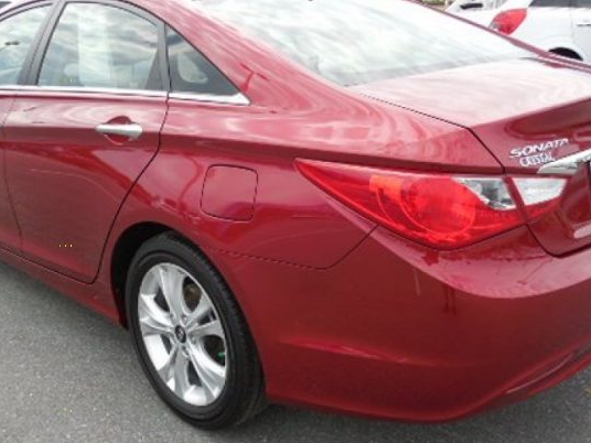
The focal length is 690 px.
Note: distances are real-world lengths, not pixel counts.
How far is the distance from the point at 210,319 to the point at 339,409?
561 millimetres

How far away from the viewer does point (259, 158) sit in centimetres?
205

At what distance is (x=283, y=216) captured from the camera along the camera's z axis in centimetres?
197

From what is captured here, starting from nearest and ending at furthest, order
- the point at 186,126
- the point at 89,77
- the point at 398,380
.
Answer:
the point at 398,380
the point at 186,126
the point at 89,77

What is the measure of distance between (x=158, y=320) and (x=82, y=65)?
3.75 ft

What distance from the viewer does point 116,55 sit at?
9.01 feet

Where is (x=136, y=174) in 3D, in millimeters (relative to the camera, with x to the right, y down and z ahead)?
(-560, -165, 2423)

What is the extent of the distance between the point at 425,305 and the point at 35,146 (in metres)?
1.89

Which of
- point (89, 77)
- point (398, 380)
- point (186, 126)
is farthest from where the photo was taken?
point (89, 77)

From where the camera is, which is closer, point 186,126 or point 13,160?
point 186,126

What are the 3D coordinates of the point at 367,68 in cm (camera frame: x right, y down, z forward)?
(25, -53, 238)

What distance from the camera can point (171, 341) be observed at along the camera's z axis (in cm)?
257

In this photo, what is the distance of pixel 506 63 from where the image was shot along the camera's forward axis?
2619 mm

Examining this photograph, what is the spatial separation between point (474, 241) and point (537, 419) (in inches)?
41.8

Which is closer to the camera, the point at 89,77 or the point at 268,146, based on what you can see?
the point at 268,146

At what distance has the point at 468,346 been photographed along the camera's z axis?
1.82m

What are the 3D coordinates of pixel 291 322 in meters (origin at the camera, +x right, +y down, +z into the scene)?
(-0.01, 0.29, 2.04)

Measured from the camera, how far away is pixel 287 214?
1.96m

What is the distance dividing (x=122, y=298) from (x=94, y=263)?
0.58 feet

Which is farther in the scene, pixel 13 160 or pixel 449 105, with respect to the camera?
pixel 13 160

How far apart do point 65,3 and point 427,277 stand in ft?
7.19

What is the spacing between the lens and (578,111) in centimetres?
208

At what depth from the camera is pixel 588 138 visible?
2.08 m
